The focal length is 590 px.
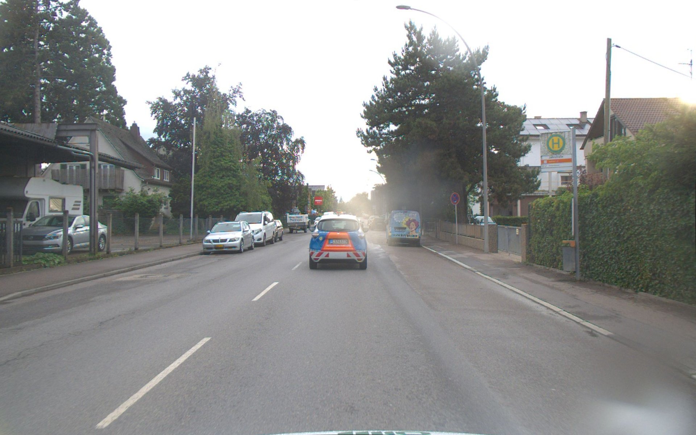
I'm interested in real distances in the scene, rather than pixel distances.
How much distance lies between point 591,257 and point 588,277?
0.46 meters

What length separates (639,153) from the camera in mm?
11487

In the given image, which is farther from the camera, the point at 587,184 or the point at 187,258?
the point at 187,258

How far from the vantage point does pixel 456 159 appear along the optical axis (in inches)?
1447

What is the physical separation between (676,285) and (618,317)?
6.15 feet

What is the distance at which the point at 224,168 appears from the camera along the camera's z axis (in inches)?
1671

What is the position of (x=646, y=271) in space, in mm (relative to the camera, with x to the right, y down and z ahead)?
(5531, 1034, 11051)

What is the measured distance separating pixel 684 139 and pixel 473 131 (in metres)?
25.1

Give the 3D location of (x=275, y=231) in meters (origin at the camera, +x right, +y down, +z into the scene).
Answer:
(-4.83, 1.06, 36.28)

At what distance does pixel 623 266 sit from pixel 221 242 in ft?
59.3

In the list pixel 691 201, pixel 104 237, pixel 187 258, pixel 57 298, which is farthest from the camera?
pixel 187 258

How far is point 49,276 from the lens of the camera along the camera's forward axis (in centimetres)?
1538

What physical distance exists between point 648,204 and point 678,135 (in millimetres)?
1385

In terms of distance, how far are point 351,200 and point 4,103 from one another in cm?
4444

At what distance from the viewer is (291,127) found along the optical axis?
6726 cm

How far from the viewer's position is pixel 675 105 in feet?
32.0

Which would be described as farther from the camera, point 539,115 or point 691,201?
point 539,115

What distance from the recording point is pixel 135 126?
5858cm

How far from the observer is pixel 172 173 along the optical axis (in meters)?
61.8

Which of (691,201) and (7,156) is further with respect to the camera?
(7,156)

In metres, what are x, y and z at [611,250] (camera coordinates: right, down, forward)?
(5.51, 0.75, 12.51)

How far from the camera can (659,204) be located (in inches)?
409

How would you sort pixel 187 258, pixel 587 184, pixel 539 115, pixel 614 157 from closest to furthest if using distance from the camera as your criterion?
pixel 614 157 < pixel 587 184 < pixel 187 258 < pixel 539 115
